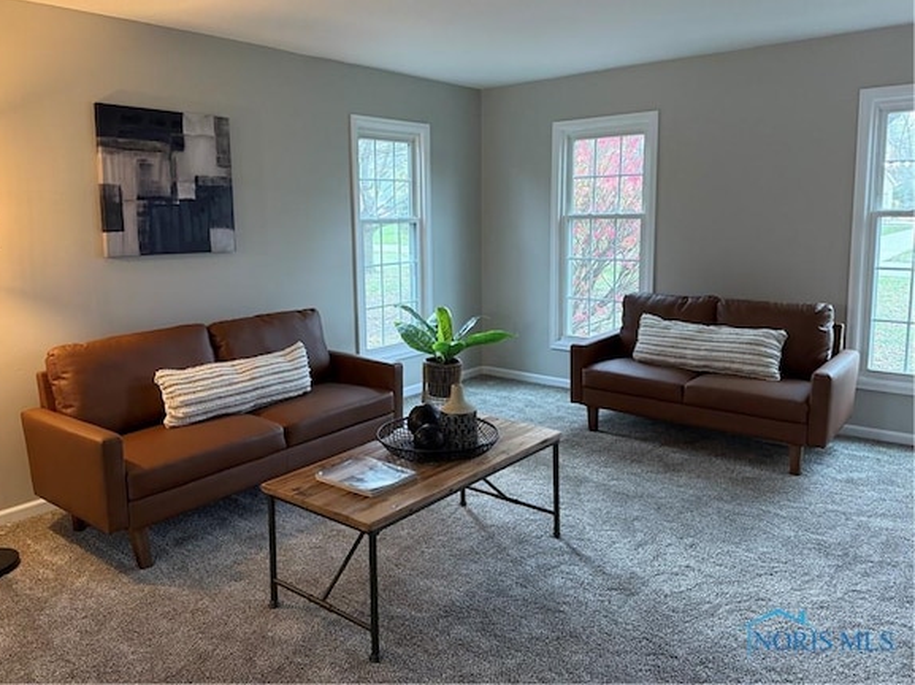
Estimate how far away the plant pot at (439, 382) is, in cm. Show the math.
Edge pixels: (440, 360), (440, 406)
Actual size ≈ 19.9 cm
Size in pixels = 406 - 360 = 46 px
Focal length ≈ 700 px
Distance = focal length · actual size / size in pixels = 700 · 19.9 / 46 = 302.8 cm
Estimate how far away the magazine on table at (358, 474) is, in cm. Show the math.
Edge pixels: (315, 476), (415, 471)
Actual size ≈ 36.1 cm
Size in pixels = √((415 - 315)² + (476 - 471)²) = 100 px
Distance = focal length · actual size / size in pixels = 700 · 36.1 / 100 = 252.7 cm
